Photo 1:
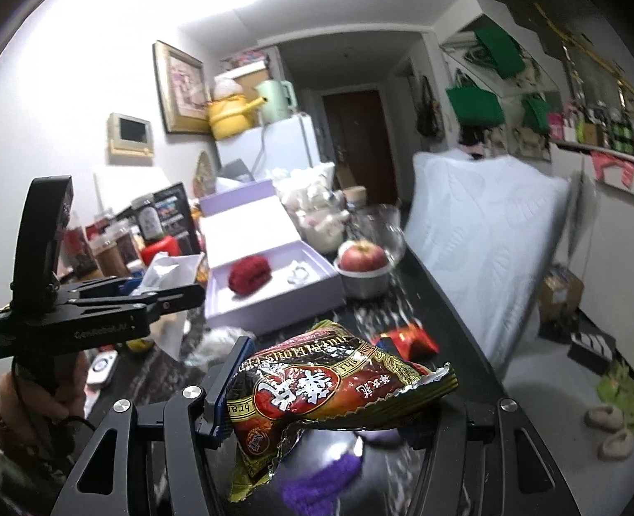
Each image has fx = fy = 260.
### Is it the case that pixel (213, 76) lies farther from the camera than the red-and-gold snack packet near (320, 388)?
yes

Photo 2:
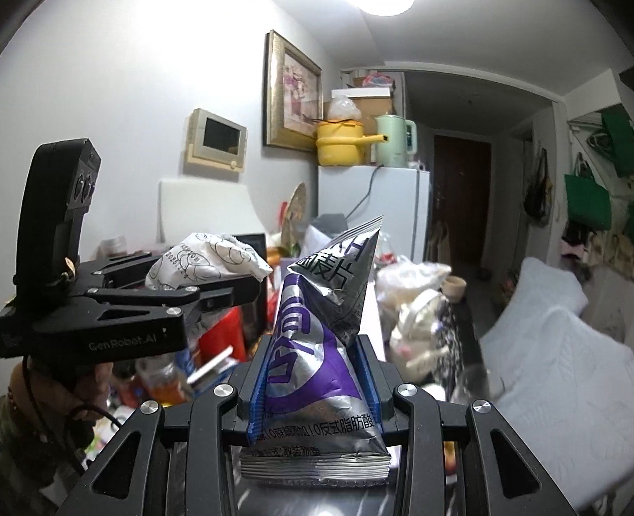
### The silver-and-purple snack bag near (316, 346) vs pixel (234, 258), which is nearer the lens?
silver-and-purple snack bag near (316, 346)

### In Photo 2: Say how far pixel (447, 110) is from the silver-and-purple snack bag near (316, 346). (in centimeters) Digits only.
308.0

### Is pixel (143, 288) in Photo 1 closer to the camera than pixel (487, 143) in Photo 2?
yes

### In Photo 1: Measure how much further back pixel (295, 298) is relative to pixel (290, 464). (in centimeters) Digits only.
20.7

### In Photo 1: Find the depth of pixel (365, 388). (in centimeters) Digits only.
7.3

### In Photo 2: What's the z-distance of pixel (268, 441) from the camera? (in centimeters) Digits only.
6.8

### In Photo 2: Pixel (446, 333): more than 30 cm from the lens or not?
yes

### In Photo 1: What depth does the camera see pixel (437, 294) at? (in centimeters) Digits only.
38.3

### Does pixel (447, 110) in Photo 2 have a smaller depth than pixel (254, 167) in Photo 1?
no

